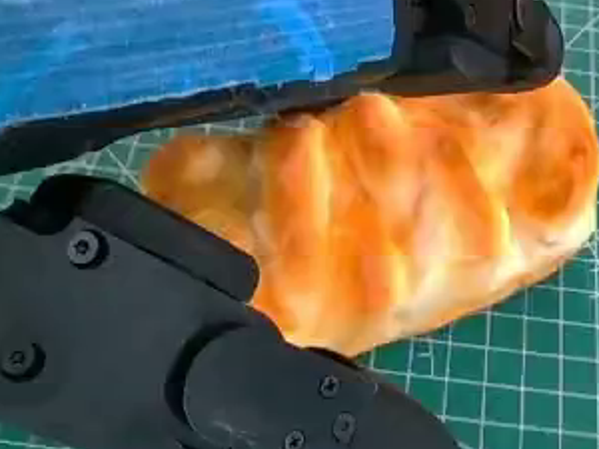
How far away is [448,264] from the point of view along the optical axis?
16.2 cm

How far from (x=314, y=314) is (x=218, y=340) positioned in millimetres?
61

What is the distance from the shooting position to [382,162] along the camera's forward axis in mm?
158

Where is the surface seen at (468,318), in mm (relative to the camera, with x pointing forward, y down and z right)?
(206, 25, 45)

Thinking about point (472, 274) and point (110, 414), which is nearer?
point (110, 414)

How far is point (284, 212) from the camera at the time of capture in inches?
6.01

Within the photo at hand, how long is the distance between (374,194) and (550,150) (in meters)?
0.046

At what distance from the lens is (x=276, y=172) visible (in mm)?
154

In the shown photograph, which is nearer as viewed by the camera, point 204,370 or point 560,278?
point 204,370

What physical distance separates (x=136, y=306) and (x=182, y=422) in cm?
1.5

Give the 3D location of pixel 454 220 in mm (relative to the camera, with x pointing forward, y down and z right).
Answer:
(161, -1, 32)

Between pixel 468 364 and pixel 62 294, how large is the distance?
0.136 m

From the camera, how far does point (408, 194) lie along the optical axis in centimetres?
15.9

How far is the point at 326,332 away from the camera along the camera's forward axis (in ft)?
0.508

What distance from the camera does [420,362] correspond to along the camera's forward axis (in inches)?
7.91

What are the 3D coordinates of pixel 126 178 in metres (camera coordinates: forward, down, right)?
(0.230, -0.013, -0.048)

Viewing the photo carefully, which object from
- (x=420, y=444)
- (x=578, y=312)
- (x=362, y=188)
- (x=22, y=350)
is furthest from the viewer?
(x=578, y=312)

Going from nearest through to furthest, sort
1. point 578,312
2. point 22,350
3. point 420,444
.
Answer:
point 22,350
point 420,444
point 578,312

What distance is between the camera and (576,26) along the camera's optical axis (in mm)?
254

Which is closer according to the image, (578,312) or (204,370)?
(204,370)

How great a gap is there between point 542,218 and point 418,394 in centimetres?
5.7

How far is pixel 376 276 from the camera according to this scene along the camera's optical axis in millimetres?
154

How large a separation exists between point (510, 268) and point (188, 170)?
0.071 m
